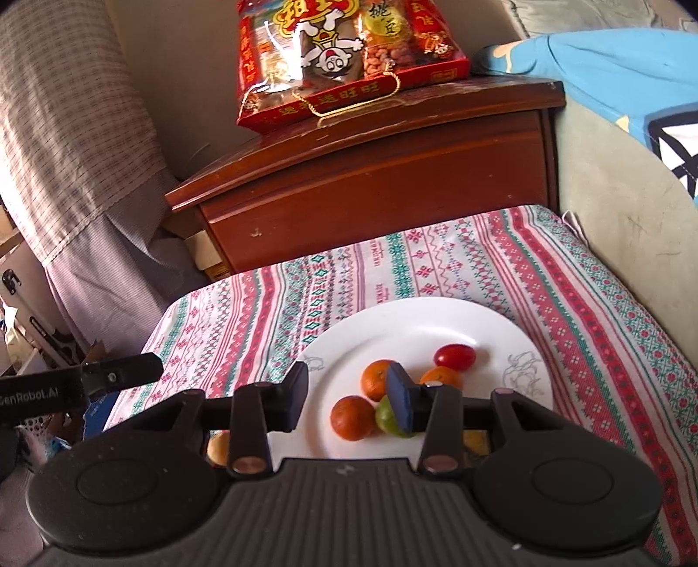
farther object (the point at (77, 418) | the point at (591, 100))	the point at (77, 418)
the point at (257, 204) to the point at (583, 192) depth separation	10.3 cm
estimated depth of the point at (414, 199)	35.6 cm
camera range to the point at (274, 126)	53.3 cm
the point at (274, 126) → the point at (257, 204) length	25.5 cm
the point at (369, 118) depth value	29.2 cm
